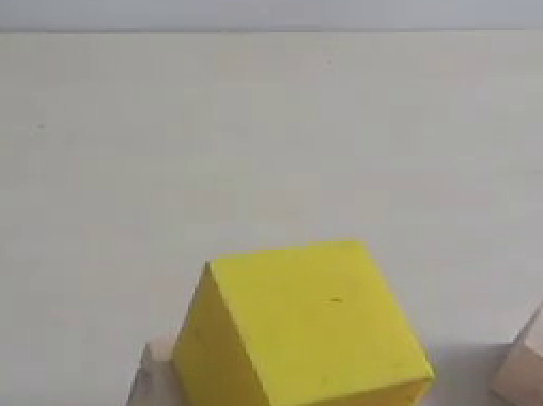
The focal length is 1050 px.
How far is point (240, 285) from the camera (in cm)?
34.5
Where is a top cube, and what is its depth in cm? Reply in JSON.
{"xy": [298, 347], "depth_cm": 33.6}
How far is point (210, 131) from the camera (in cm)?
60.5
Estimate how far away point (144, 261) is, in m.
0.53
